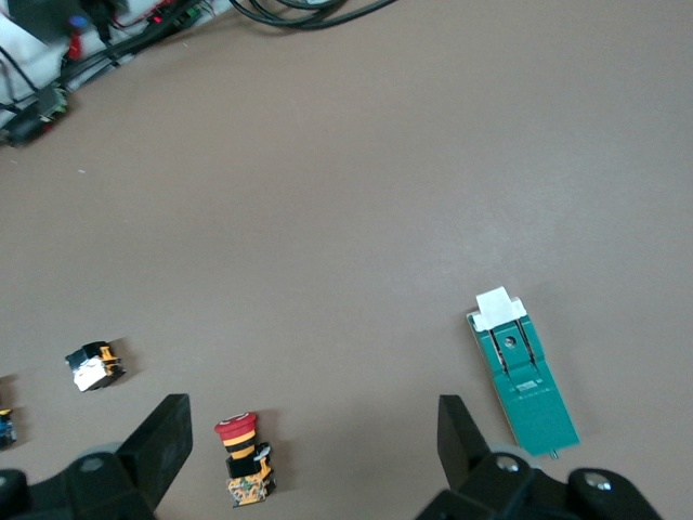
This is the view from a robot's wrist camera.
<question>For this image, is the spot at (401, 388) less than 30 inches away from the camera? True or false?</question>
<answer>true</answer>
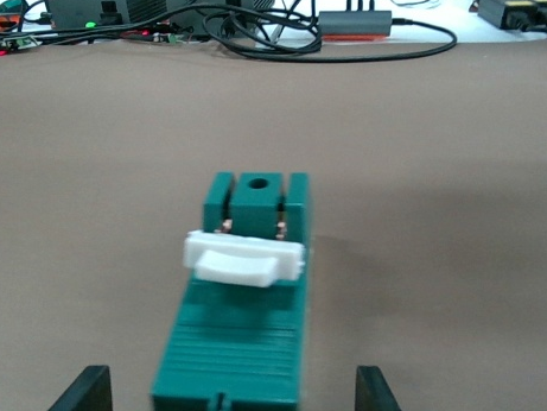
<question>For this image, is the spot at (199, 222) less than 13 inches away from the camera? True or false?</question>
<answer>true</answer>
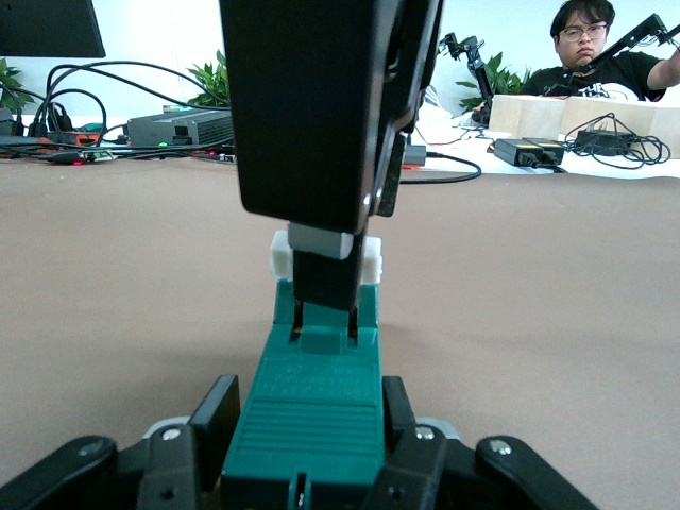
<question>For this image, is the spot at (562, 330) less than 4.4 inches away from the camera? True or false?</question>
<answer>false</answer>
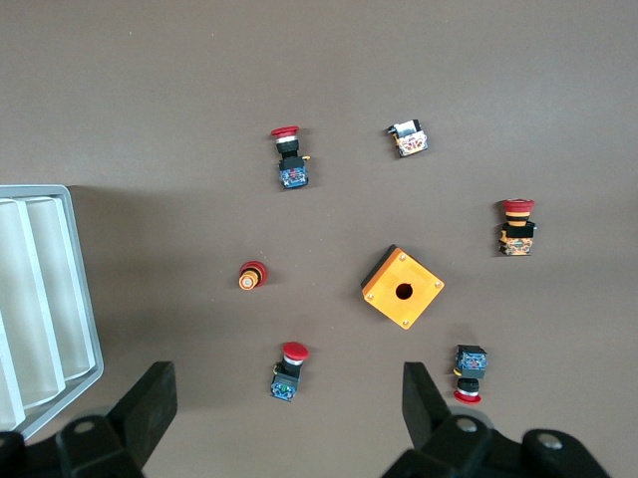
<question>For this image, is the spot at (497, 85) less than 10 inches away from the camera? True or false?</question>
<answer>false</answer>
